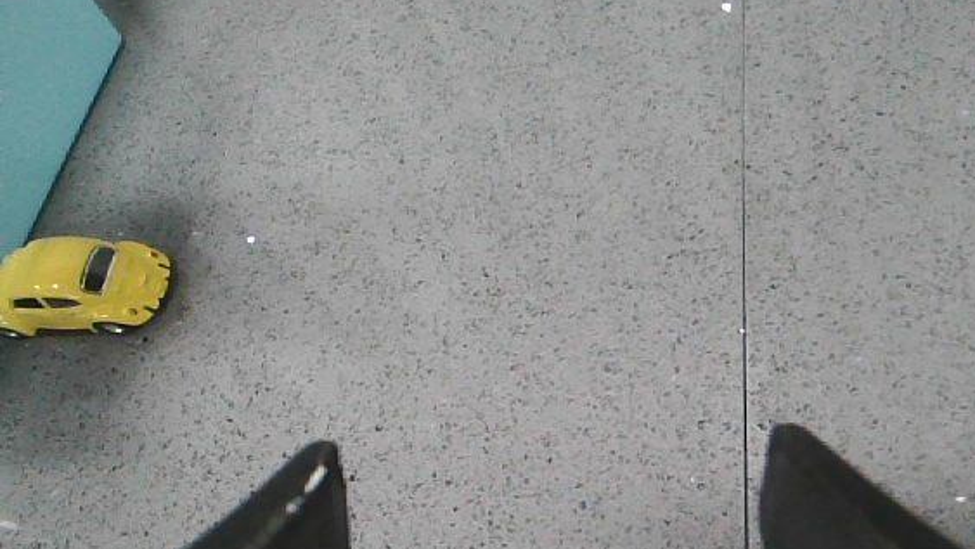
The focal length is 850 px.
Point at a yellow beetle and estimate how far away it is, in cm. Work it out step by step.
Location: (59, 283)
Endpoints: (85, 238), (85, 328)
Size in the image = 328 - 238 = 90 px
Actual size: about 4.5 cm
Depth = focal length * actual size / size in the image = 850 * 4.5 / 90 = 42.5 cm
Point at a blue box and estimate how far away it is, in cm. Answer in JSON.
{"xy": [59, 45], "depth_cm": 51.6}
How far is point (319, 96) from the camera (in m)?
0.496
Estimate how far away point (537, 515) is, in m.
0.339
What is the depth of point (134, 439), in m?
0.412
